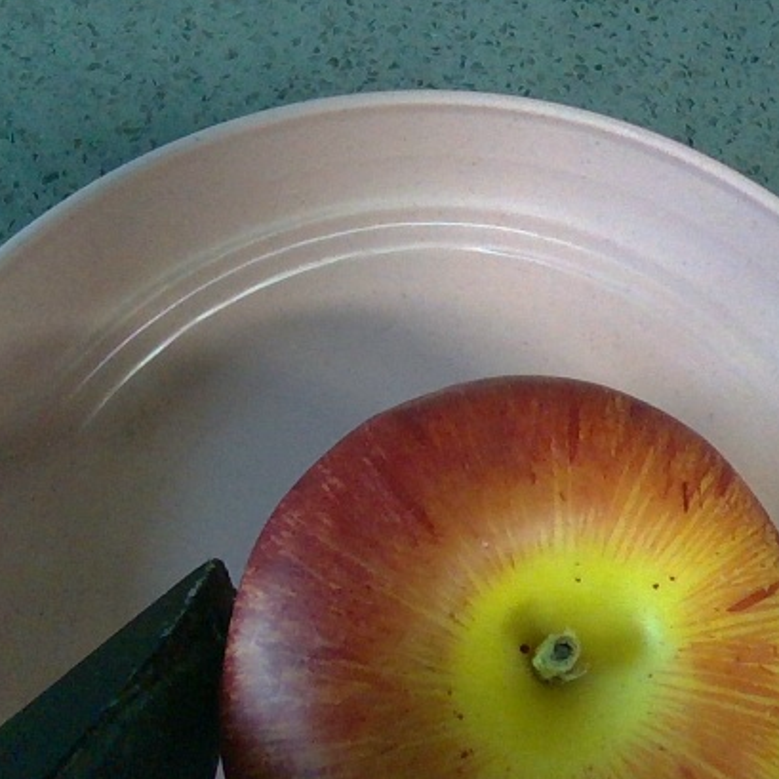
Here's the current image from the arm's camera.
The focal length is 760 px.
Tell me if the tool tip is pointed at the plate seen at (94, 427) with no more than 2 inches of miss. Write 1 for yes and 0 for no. 0
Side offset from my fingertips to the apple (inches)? 0.1 inches left
